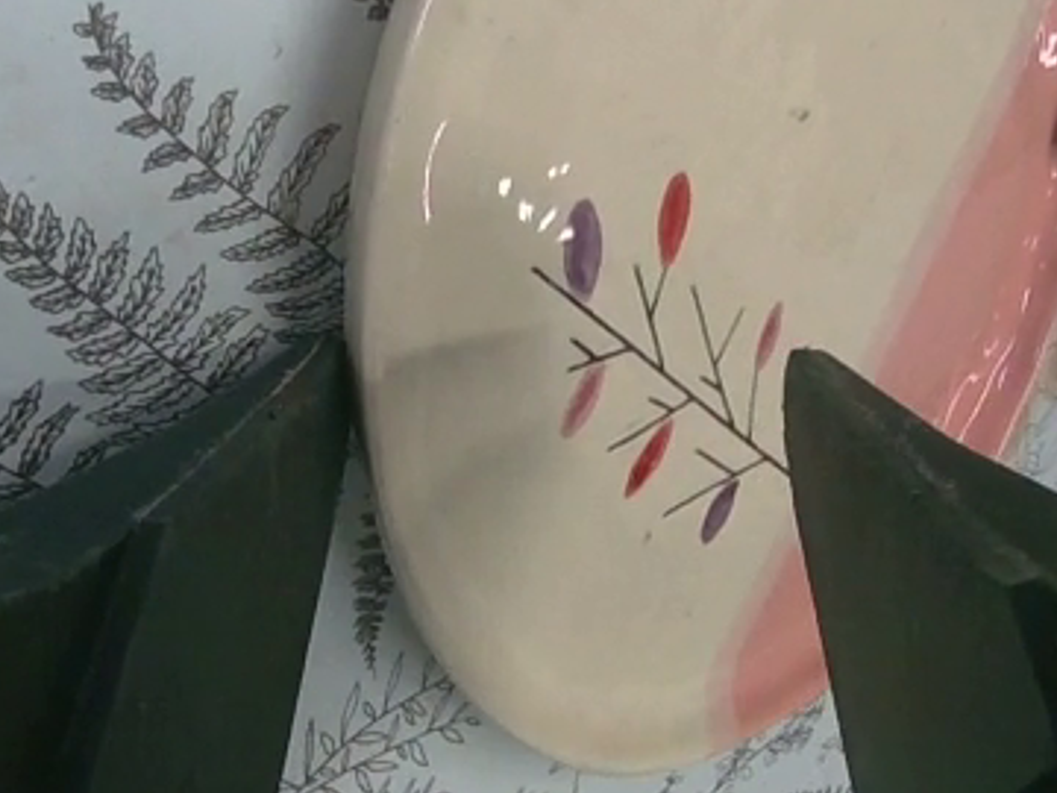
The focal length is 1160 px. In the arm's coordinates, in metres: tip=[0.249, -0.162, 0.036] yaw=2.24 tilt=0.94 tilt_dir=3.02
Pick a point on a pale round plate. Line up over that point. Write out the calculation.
Pale round plate: at (747, 42)
Where the gripper would land: (468, 333)
Offset right in the image ≈ 0.056 m
Offset up in the image ≈ 0.037 m
Image right, in the arm's axes = (cos(yaw), sin(yaw)) = (cos(2.24), sin(2.24)) = (-0.620, 0.784)
Image up, in the arm's axes = (-sin(yaw), cos(yaw)) = (-0.784, -0.620)
Move = offset right × image right + offset up × image up = 0.056 × (-0.620, 0.784) + 0.037 × (-0.784, -0.620) = (-0.064, 0.021) m
New position = tip + move = (0.249, -0.162) + (-0.064, 0.021) = (0.185, -0.141) m
Distance to move = √((-0.064)² + 0.021²) = 0.067 m
Lined up before the move (within 0.02 m)? 0.067 ≥ 0.02, so no
